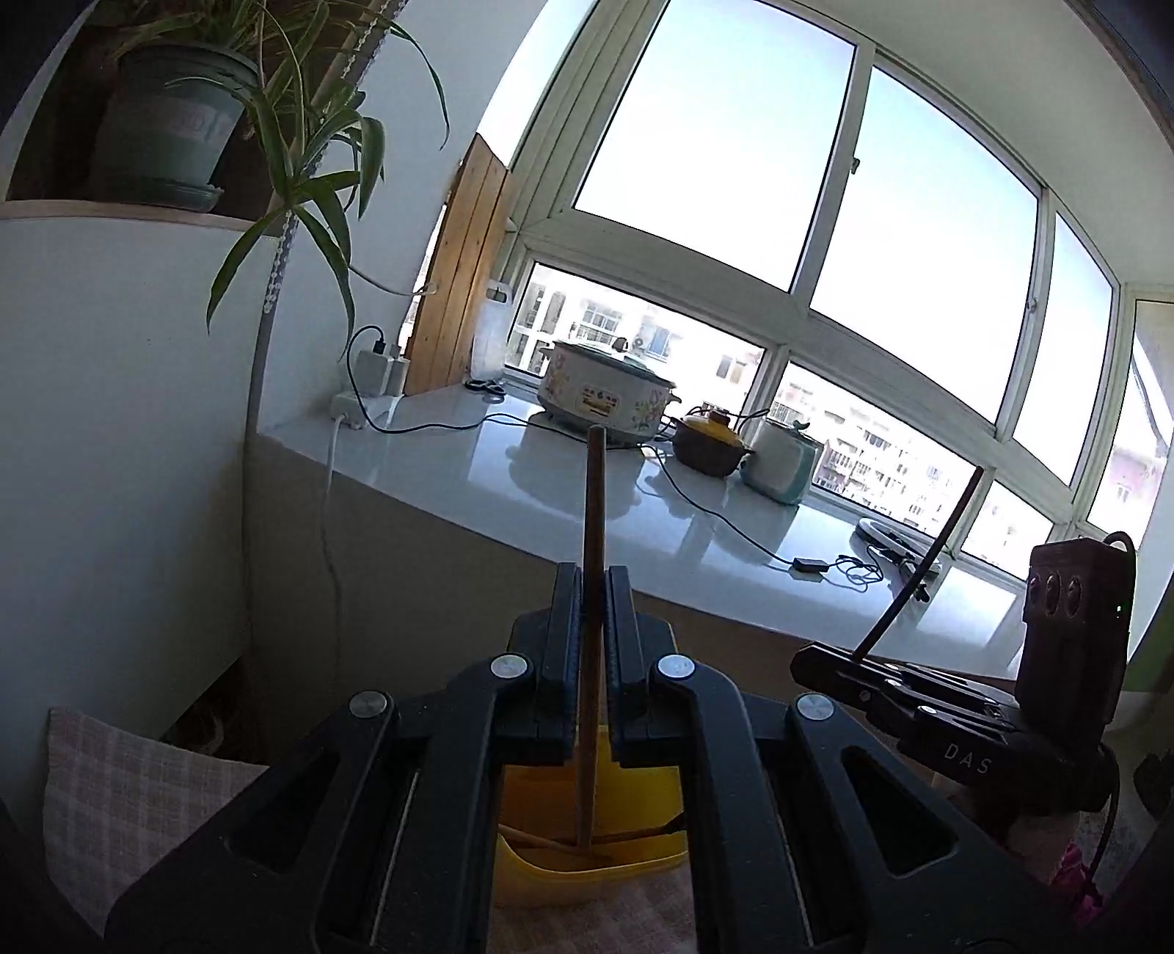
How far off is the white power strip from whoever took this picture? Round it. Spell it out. forty-eight centimetres
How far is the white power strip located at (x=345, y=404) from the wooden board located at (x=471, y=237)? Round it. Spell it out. forty centimetres
